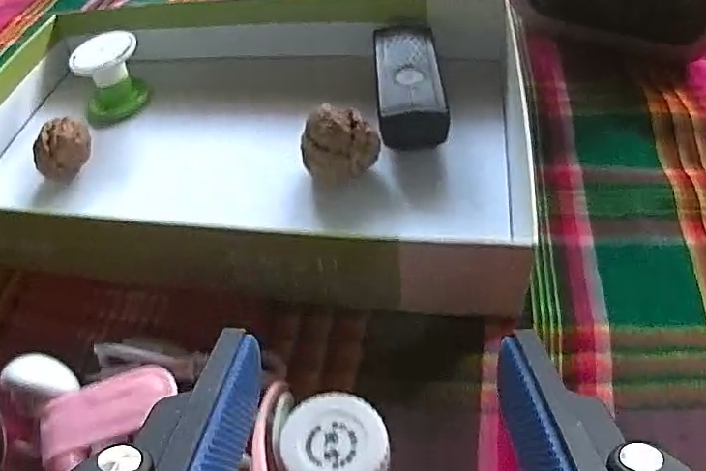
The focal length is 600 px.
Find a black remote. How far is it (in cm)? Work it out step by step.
Location: (409, 85)
Edges: (375, 92), (442, 84)
Apparent size = √((442 − 375)² + (92 − 84)²) = 67 px
True size ≈ 2.7 cm
Distance = focal length × true size / apparent size = 600 × 2.7 / 67 = 24.2 cm
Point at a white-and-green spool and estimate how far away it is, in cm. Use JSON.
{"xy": [112, 78], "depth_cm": 25.6}
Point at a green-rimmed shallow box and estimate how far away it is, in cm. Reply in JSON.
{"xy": [223, 262], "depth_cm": 17.4}
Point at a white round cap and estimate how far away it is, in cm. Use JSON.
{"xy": [335, 448], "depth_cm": 13.5}
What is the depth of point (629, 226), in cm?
20.3
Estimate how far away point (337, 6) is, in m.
0.268
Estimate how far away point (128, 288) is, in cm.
19.4
